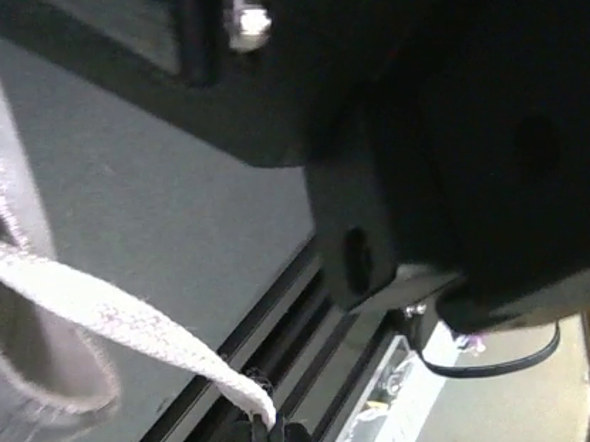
Question: Need depth of the spot at pixel (233,230) from the camera. (in centimeters) Digits only.
Answer: 24.1

Question: Need depth of the spot at pixel (323,122) from the camera. (in centimeters) Digits only.
Answer: 6.7

Question: Need depth of the spot at pixel (239,354) from the camera. (in centimeters) Digits only.
Answer: 24.1

Question: Need depth of the spot at pixel (201,66) from the camera. (in centimeters) Digits only.
Answer: 6.2

Question: Need depth of the spot at pixel (158,85) from the camera. (in centimeters) Digits only.
Answer: 6.5

Question: Need depth of the spot at pixel (373,408) from the camera. (in centimeters) Digits only.
Answer: 31.7

Question: From this vantage point, how far off is the spot at pixel (189,256), in centimeters? Digits only.
Answer: 22.0

Question: From the spot at pixel (233,230), how far is the spot at pixel (239,354), in centimeters? Digits only.
Answer: 5.4

